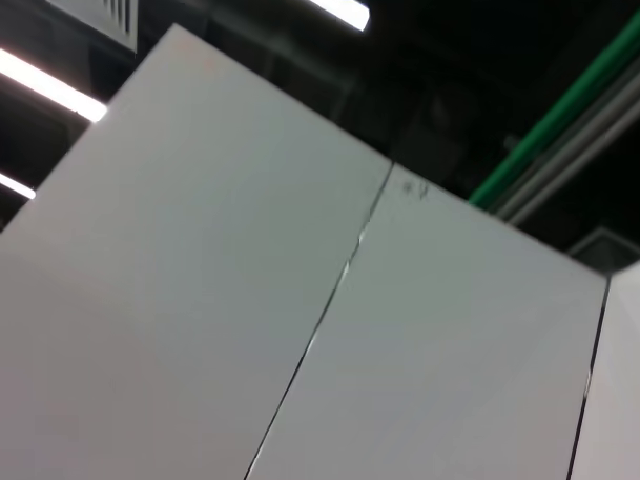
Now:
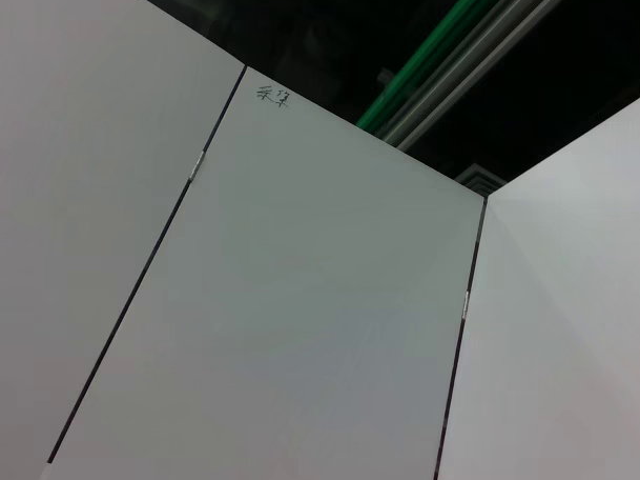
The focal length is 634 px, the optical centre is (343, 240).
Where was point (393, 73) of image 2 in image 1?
[519, 137]
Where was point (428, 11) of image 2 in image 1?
[554, 82]
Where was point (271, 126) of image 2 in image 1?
[413, 218]
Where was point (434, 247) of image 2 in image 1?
[558, 327]
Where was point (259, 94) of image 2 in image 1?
[403, 190]
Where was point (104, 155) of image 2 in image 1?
[282, 245]
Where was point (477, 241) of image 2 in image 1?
[600, 321]
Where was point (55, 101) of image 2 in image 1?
[247, 203]
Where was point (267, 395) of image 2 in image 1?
[408, 453]
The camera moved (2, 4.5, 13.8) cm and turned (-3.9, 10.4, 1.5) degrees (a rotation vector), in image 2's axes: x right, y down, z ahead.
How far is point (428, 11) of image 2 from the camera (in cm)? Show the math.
Match in image 1: (554, 82)
Lens distortion: small
Corrected for the turn = (554, 82) rotated by (3.9, -10.4, -1.5) degrees = (430, 39)
Shift in y = 39 - 11 = 28 px
Pixels from centre = 39 - 240 = -201 px
Depth = (focal length * move down - pixels from centre * move ahead) / shift = (634 * 4.5 - (-201) * 13.8) / 28 = (2853 - (-2773.8)) / 28 = 5626.8 / 28 = 201.0 cm
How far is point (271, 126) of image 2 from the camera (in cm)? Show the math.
Match in image 1: (413, 218)
Lens distortion: small
Corrected for the turn = (413, 218) rotated by (3.9, -10.4, -1.5) degrees = (296, 174)
Shift in y = 174 - 126 = 48 px
Pixels from centre = 174 - 240 = -66 px
Depth = (focal length * move down - pixels from centre * move ahead) / shift = (634 * 4.5 - (-66) * 13.8) / 48 = (2853 - (-910.8)) / 48 = 3763.8 / 48 = 78.4 cm
